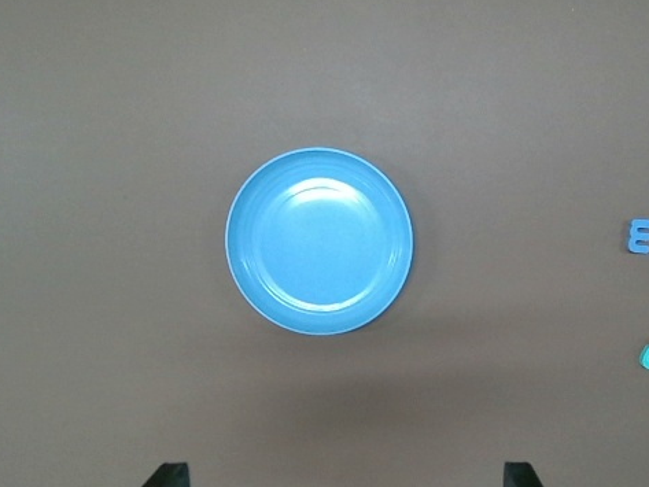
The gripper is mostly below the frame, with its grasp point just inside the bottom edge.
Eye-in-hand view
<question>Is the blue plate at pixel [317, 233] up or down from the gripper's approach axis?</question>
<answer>Up</answer>
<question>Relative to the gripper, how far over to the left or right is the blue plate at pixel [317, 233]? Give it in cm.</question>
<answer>Left: 6.0 cm</answer>
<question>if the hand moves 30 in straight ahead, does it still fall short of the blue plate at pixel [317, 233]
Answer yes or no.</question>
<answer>No</answer>
